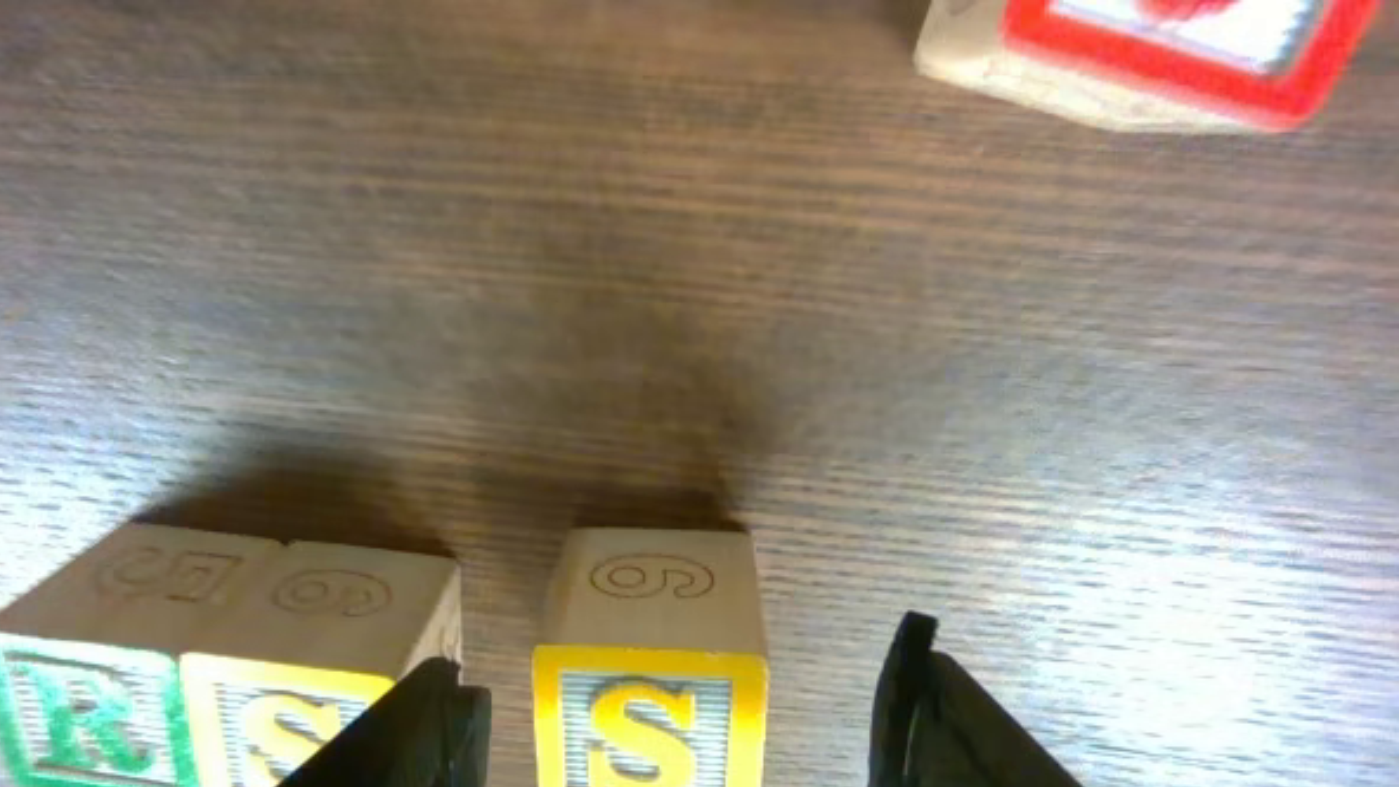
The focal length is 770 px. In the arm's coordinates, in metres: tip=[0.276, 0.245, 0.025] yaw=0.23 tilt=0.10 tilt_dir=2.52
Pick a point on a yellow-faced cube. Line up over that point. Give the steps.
Yellow-faced cube: at (651, 658)
Going straight down, the gripper lands at: (638, 667)
Error right in the picture ≈ 0.001 m
Error up in the picture ≈ 0.002 m
Picture right, in the arm's axes = (cos(yaw), sin(yaw)) = (cos(0.23), sin(0.23)) = (0.974, 0.228)
Picture up, in the arm's axes = (-sin(yaw), cos(yaw)) = (-0.228, 0.974)
Move = error right × picture right + error up × picture up = 0.001 × (0.974, 0.228) + 0.002 × (-0.228, 0.974) = (0.001, 0.002) m
New position = tip + move = (0.276, 0.245) + (0.001, 0.002) = (0.277, 0.247) m
Length of the move = √(0.001² + 0.002²) = 0.002 m
Lined up before the move (within 0.02 m)? 0.002 < 0.02, so yes
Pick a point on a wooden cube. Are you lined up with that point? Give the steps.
Wooden cube: at (346, 613)
Going straight down, the gripper lands at: (638, 667)
Error right in the picture ≈ -0.046 m
Error up in the picture ≈ -0.003 m
Picture right, in the arm's axes = (cos(yaw), sin(yaw)) = (cos(0.23), sin(0.23)) = (0.974, 0.228)
Picture up, in the arm's axes = (-sin(yaw), cos(yaw)) = (-0.228, 0.974)
Move = error right × picture right + error up × picture up = -0.046 × (0.974, 0.228) + (-0.003) × (-0.228, 0.974) = (-0.044, -0.013) m
New position = tip + move = (0.276, 0.245) + (-0.044, -0.013) = (0.232, 0.232) m
Length of the move = √((-0.044)² + (-0.013)²) = 0.046 m
Lined up (within 0.02 m)? 0.046 ≥ 0.02, so no
